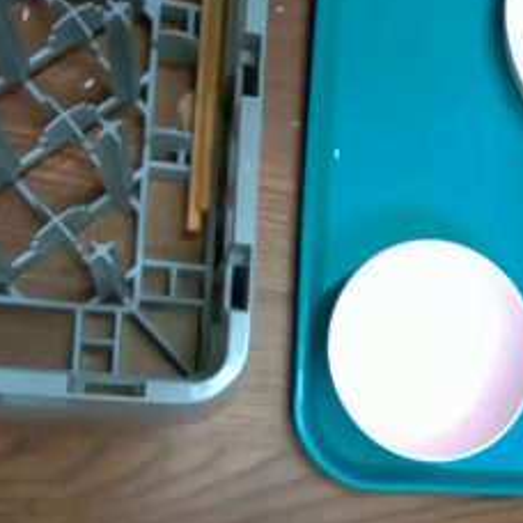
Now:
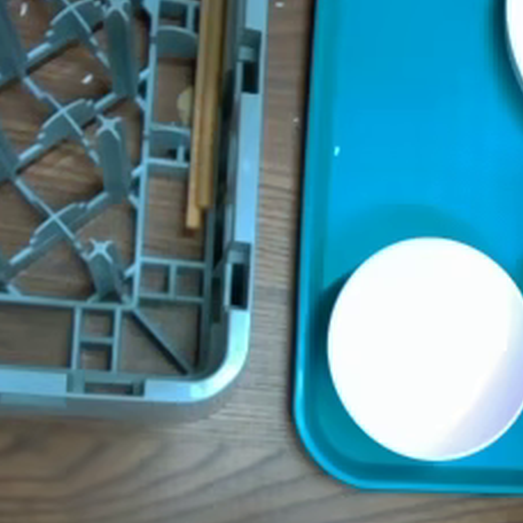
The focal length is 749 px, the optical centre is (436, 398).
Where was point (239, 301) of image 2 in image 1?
[240, 303]
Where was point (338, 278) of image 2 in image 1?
[338, 280]
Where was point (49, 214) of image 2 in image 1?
[50, 217]
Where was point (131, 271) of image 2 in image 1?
[132, 274]
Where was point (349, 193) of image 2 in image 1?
[350, 196]
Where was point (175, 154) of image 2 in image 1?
[176, 158]
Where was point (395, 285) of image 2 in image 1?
[395, 286]
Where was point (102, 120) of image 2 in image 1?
[103, 123]
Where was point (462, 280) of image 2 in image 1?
[461, 282]
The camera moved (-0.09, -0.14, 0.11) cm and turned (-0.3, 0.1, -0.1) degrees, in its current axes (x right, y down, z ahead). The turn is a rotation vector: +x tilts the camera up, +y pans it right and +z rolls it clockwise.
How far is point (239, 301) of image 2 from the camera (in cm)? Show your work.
Same point in image 1: (240, 303)
Lens distortion: small
With the camera's turn undone = (240, 303) rotated by (0.3, -0.1, 0.1) degrees = (239, 299)
Parallax in y = 299 - 301 = -2 px, too small to triangulate
Depth by eye ≈ 32.0 cm
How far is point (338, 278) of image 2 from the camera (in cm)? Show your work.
Same point in image 1: (338, 280)
Lens distortion: small
With the camera's turn undone = (338, 280) rotated by (0.3, -0.1, 0.1) degrees = (337, 276)
Parallax in y = 276 - 278 = -2 px, too small to triangulate
Depth by eye ≈ 43.6 cm
